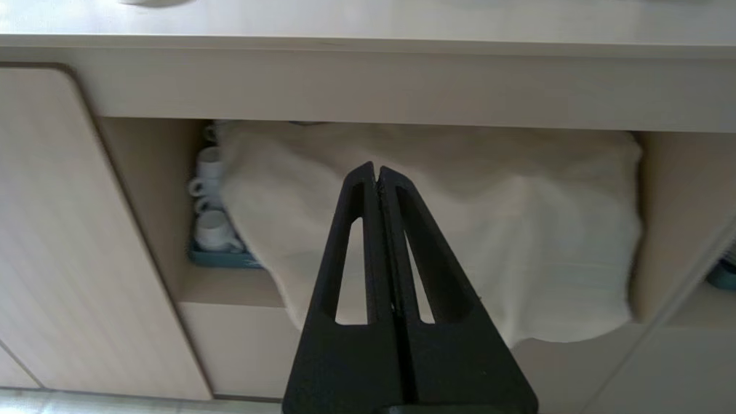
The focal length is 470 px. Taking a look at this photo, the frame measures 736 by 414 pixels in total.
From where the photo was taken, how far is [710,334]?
837mm

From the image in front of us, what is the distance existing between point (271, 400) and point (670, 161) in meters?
0.914

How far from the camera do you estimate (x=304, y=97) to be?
1.736 feet

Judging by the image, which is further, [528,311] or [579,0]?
[528,311]

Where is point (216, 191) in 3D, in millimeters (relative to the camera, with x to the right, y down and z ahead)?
(-277, -28, 848)

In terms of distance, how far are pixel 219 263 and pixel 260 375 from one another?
11.20 inches

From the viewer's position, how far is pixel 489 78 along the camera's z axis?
20.06 inches

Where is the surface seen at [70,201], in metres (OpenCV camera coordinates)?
(-0.414, -0.007, 0.634)

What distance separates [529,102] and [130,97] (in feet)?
1.484

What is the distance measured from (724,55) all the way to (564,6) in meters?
0.163

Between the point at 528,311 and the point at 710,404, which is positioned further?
the point at 710,404

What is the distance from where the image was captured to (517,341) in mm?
820

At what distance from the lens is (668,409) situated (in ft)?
3.389

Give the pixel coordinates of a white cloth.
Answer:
(452, 225)

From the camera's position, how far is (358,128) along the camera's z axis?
2.700 feet

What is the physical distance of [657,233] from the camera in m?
0.792

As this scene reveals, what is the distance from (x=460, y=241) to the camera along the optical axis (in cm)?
79.0
